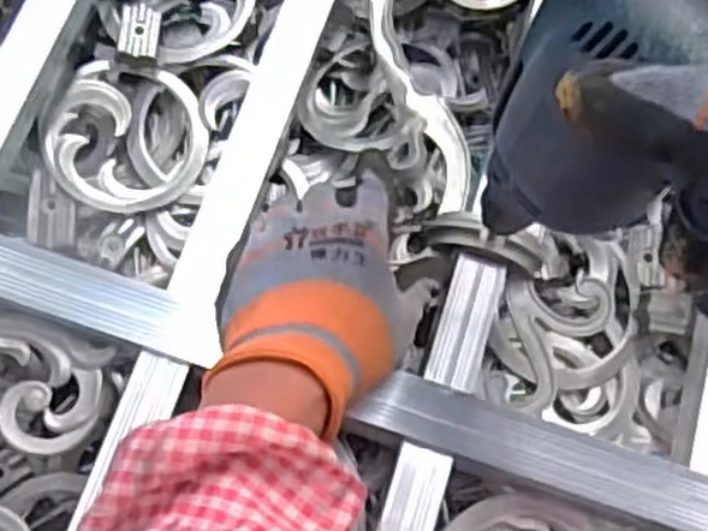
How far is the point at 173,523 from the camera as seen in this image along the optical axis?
0.332m

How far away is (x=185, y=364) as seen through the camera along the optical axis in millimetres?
447

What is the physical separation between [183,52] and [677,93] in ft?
1.241

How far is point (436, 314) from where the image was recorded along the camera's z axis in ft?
1.574

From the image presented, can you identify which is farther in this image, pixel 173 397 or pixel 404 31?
pixel 404 31

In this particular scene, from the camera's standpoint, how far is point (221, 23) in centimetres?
57.5

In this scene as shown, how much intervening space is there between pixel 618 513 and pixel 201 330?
22.1cm

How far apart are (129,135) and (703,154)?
1.266 feet

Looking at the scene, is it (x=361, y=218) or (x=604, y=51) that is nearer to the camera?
(x=604, y=51)

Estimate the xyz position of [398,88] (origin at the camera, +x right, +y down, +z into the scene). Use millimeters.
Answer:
(25, -101, 528)

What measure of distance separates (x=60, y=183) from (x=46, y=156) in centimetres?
1.8

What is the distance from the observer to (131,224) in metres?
0.538

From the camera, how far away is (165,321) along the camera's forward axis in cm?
45.5

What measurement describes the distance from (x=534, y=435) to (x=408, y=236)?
152 millimetres

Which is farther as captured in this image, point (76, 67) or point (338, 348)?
point (76, 67)

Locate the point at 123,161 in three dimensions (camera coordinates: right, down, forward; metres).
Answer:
(-0.142, -0.064, 0.554)

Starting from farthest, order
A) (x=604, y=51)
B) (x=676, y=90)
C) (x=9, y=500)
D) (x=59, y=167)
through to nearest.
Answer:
(x=59, y=167) > (x=9, y=500) > (x=604, y=51) > (x=676, y=90)

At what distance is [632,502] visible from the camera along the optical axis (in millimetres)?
452

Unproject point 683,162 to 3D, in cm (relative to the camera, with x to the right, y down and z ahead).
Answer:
(8.7, -2.7, 25.1)

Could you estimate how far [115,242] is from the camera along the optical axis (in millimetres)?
534

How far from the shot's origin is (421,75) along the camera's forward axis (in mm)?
570

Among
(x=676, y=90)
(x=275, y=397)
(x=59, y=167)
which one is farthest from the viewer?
(x=59, y=167)

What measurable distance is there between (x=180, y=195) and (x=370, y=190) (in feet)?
0.436
